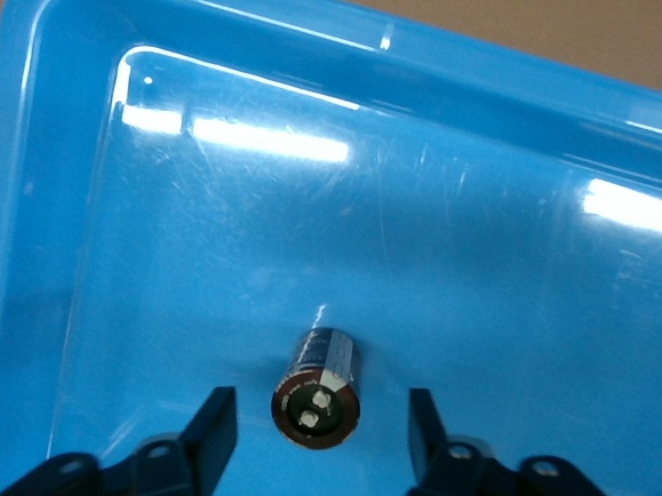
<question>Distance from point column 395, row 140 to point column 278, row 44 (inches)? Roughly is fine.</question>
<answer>2</answer>
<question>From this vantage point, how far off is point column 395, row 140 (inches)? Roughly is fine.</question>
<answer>7</answer>
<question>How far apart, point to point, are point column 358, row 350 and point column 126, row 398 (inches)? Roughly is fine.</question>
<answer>4</answer>
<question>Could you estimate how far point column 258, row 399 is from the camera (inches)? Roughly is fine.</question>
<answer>8</answer>
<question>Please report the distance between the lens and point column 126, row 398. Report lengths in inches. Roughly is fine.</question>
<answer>8</answer>
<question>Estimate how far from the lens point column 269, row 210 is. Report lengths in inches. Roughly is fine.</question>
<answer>7</answer>
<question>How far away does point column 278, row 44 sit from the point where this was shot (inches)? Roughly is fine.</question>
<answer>6</answer>
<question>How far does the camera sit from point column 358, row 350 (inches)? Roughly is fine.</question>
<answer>7</answer>
